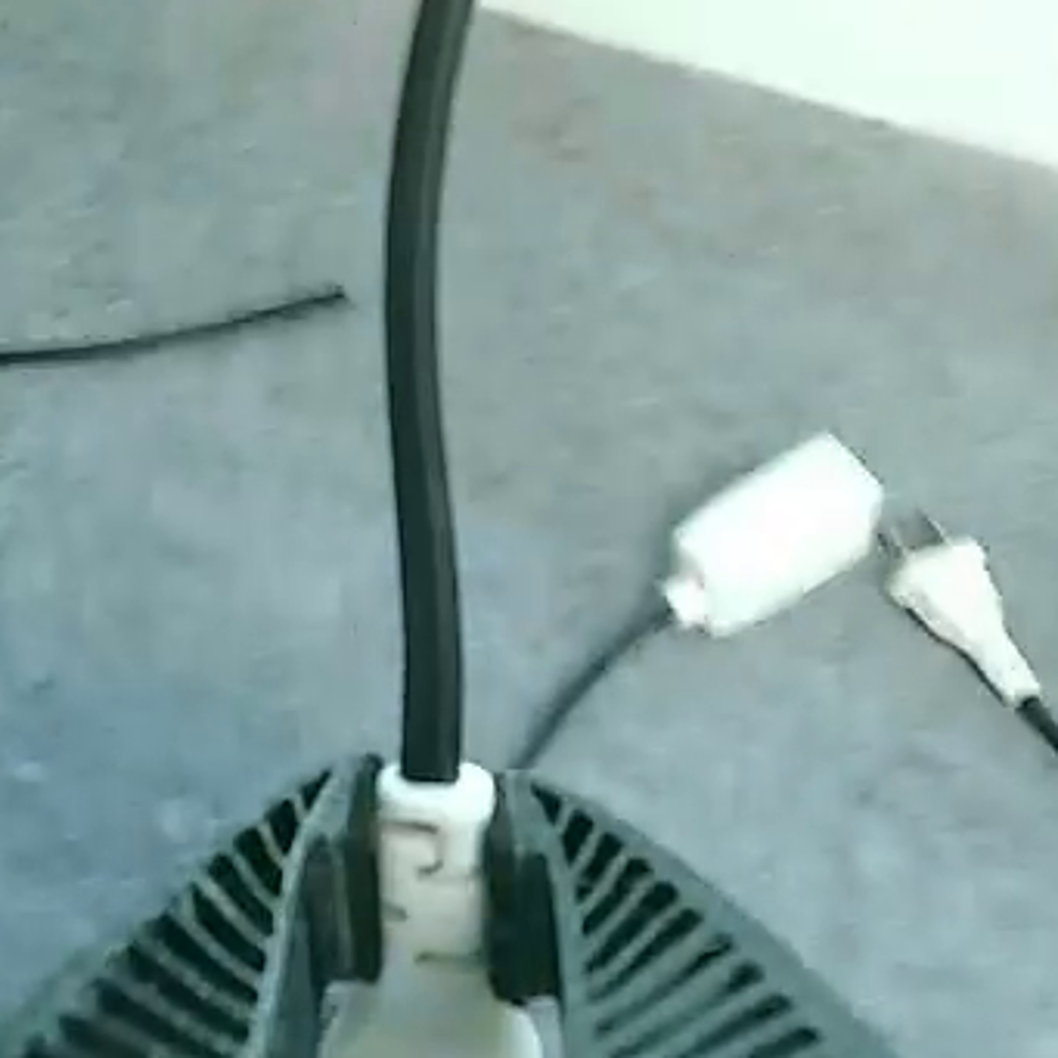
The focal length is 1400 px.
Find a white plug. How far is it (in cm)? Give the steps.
Pixel: (786, 529)
Edge pixels: (667, 604), (871, 474)
Size in the image = sqrt((871 - 667)^2 + (604 - 474)^2) = 242 px
Real size ≈ 6.2 cm
Depth = focal length * real size / size in the image = 1400 * 6.2 / 242 = 35.9 cm
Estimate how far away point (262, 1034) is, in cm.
9.5
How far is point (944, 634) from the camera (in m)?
0.350
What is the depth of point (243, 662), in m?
0.340
